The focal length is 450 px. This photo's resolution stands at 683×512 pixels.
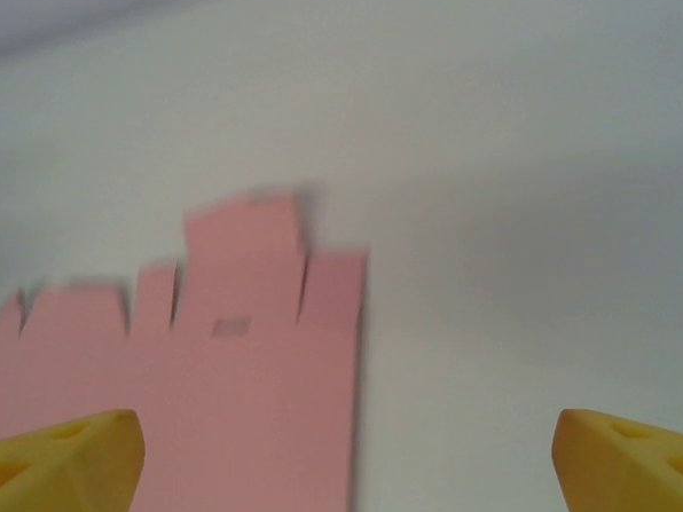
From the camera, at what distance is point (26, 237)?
1.420 ft

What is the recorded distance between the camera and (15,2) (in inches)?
21.21

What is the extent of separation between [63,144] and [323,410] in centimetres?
41.8

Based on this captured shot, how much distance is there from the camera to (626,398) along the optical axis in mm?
202

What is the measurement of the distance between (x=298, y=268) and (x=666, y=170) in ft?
0.721

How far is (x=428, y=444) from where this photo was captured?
22.6 centimetres

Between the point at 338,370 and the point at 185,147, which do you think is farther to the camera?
the point at 185,147

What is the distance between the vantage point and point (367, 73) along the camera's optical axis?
0.349m

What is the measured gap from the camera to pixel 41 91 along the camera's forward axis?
1.793 ft

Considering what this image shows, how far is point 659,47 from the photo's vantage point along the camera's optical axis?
26.5cm

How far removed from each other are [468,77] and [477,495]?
10.23 inches

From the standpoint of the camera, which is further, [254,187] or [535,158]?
[254,187]

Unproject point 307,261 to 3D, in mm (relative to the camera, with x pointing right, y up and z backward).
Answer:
(-22, -4, -300)

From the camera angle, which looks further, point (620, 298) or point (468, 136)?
point (468, 136)

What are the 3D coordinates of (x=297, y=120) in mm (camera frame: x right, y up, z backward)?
(-35, 108, -357)

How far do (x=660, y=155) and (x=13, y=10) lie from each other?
0.698 meters

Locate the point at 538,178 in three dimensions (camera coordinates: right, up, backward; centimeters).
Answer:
(11.6, 4.6, -26.1)

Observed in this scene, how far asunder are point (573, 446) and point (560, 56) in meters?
0.280

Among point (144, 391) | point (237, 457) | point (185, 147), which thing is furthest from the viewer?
point (185, 147)

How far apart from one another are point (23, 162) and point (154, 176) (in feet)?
0.697

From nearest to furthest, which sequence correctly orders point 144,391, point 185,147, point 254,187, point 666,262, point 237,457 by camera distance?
1. point 666,262
2. point 237,457
3. point 144,391
4. point 254,187
5. point 185,147

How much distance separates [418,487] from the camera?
220 millimetres

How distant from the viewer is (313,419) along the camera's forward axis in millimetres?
254
